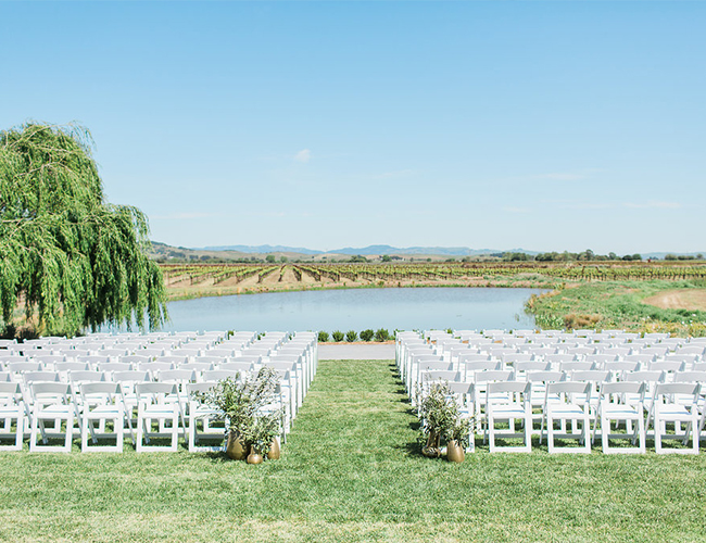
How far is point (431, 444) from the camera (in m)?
7.195
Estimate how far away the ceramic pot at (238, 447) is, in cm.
716.4
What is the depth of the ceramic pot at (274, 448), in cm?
716.4
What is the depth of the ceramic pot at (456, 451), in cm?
702.7
